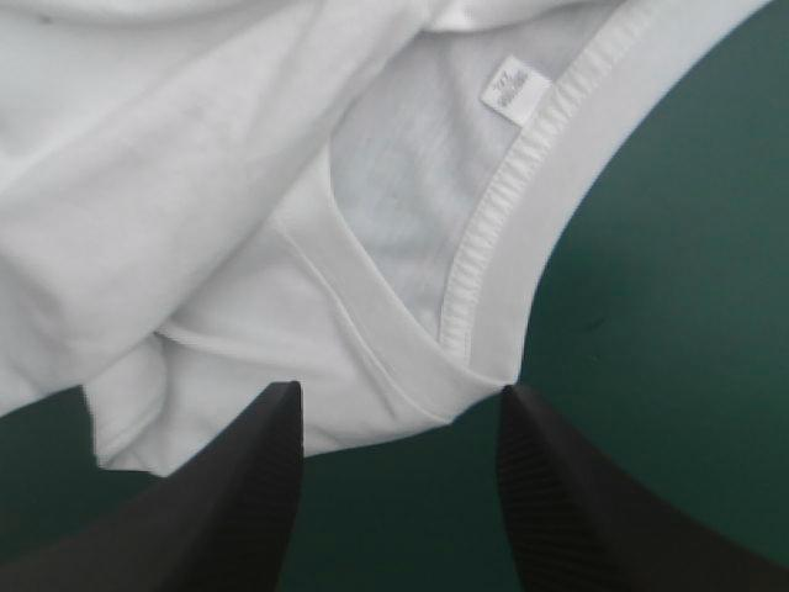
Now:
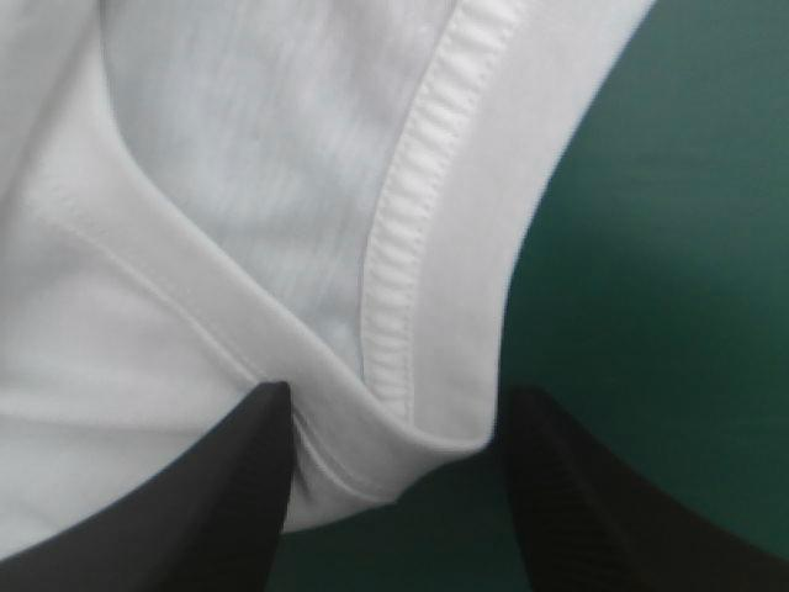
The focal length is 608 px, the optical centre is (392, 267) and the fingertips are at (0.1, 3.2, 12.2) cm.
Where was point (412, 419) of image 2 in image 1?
[467, 371]
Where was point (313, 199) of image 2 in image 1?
[424, 233]
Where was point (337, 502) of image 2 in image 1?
[415, 421]
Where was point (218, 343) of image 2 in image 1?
[349, 316]
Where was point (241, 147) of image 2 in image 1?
[385, 201]
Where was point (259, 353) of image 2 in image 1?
[373, 324]
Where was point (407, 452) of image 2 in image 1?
[463, 391]
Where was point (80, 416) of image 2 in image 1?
[253, 358]
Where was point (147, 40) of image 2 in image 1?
[345, 140]
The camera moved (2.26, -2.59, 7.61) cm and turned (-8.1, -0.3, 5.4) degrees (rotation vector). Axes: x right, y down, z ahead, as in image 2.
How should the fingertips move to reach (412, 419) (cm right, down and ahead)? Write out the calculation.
Match in image 1: (467, 371)
Lens distortion: small
With the camera's turn undone = (467, 371) rotated by (8.1, 0.3, -5.4) degrees = (475, 277)
Parallax in y = 277 - 419 = -142 px
Pixels from centre = 277 - 267 = 10 px
Depth = (focal length * move down - pixels from centre * move ahead) / parallax = (608 * (-2.59) - 10 * 7.61) / (-142) = (-1574.72 - 76.1) / (-142) = -1650.82 / (-142) = 11.6 cm
Right of the camera = (x - centre x) * depth / focal length = (412 - 392) * 11.6 / 608 = 0.4 cm
Down from the camera = (y - centre y) * depth / focal length = (419 - 267) * 11.6 / 608 = 2.9 cm
From the fingertips = (right, down, depth) - fingertips = (0.4, 2.9, 11.6) - (0.1, 3.2, 12.2) = (0.3, -0.3, -0.6) cm
Would the fingertips close on that exact spot? yes
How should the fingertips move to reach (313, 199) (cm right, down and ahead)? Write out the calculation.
Match in image 1: (424, 233)
Lens distortion: small
With the camera's turn undone = (424, 233) rotated by (8.1, 0.3, -5.4) degrees = (420, 143)
Parallax in x = 420 - 313 = 107 px
Pixels from centre = 420 - 392 = 28 px
Depth = (focal length * move right - pixels from centre * move ahead) / parallax = (608 * 2.26 - 28 * 7.61) / 107 = (1374.08 - 213.08) / 107 = 1161 / 107 = 10.9 cm
Right of the camera = (x - centre x) * depth / focal length = (313 - 392) * 10.9 / 608 = -1.4 cm
Down from the camera = (y - centre y) * depth / focal length = (199 - 267) * 10.9 / 608 = -1.2 cm
From the fingertips = (right, down, depth) - fingertips = (-1.4, -1.2, 10.9) - (0.1, 3.2, 12.2) = (-1.5, -4.4, -1.3) cm
Would the fingertips close on that exact spot? no
